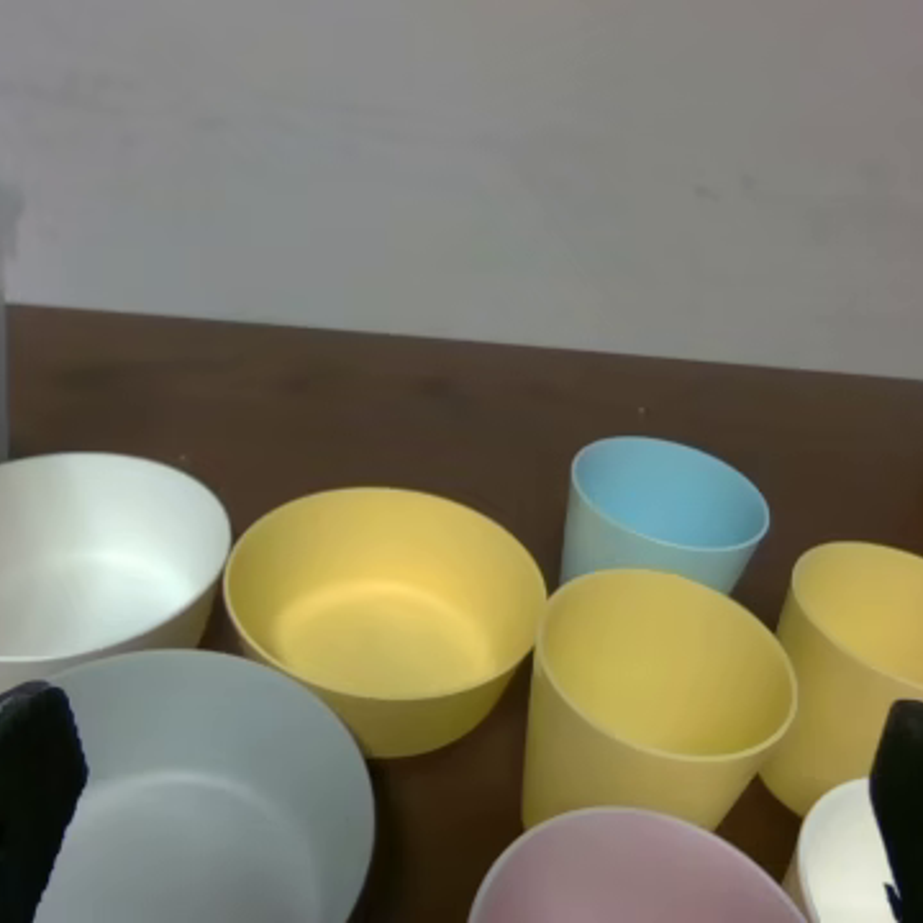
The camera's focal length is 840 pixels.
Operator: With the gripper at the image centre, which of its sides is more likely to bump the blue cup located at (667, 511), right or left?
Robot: Right
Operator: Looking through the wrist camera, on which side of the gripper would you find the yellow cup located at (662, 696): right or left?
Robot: Right
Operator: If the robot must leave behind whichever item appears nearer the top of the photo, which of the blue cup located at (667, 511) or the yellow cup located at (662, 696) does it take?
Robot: The yellow cup
